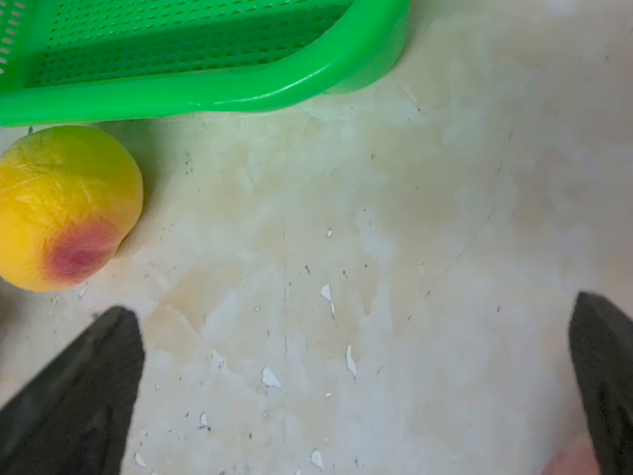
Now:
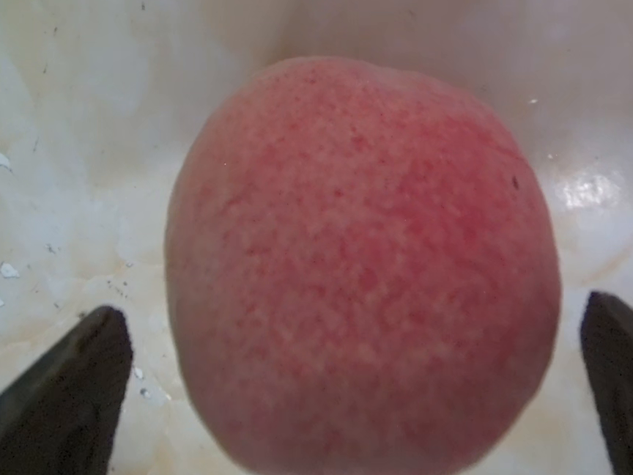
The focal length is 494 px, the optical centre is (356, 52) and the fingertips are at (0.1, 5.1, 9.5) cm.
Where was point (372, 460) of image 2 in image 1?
out of view
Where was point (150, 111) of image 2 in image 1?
[477, 393]
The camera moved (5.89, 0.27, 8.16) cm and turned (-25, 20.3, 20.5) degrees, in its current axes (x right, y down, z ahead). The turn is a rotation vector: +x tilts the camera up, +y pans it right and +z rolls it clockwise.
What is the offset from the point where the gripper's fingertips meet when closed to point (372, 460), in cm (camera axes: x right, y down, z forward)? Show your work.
In image 1: out of view, so can't triangulate
Estimated depth ≈ 7.7 cm
Right of the camera ≈ 0.3 cm
Down from the camera ≈ 6.0 cm
Offset = (right, down, depth) - fingertips = (0.3, 6.0, 7.7) - (0.1, 5.1, 9.5) = (0.2, 0.9, -1.8) cm
Between the fingers? yes
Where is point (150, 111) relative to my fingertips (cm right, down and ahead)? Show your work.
In image 1: (477, 393)
Lens distortion: small
Without the rotation = (477, 393) rotated by (25, -20.3, -20.5) degrees = (352, 109)
Disparity in x = 352 - 150 = 202 px
Pixels from centre = 352 - 356 = -4 px
Depth = (focal length × move right - pixels from centre × move ahead) / disparity = (494 × 5.89 - (-4) × 8.16) / 202 = (2909.66 - (-32.64)) / 202 = 2942.3 / 202 = 14.6 cm
Right of the camera = (x - centre x) × depth / focal length = (150 - 356) × 14.6 / 494 = -6.1 cm
Down from the camera = (y - centre y) × depth / focal length = (111 - 52) × 14.6 / 494 = 1.7 cm
Offset = (right, down, depth) - fingertips = (-6.1, 1.7, 14.6) - (0.1, 5.1, 9.5) = (-6.2, -3.4, 5.1) cm
Between the fingers? no
